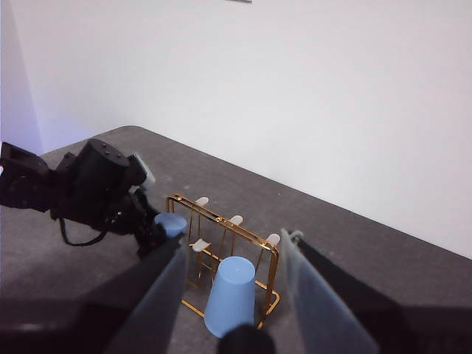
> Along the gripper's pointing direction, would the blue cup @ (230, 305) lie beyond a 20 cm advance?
yes
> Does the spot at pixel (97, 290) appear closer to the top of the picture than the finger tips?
No.
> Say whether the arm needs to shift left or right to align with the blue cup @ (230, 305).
The blue cup @ (230, 305)? left.
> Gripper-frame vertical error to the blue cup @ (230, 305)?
You'd move 28.1 cm down.
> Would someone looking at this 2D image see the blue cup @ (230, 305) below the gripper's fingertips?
Yes.
